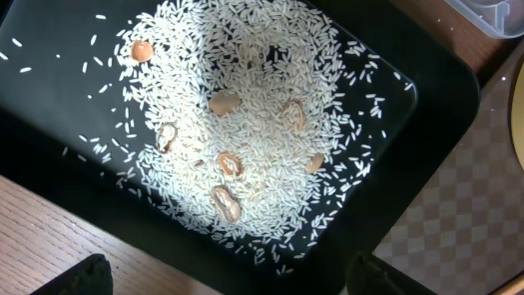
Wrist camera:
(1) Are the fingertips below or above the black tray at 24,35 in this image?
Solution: below
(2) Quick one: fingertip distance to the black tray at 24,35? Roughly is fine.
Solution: 19 centimetres
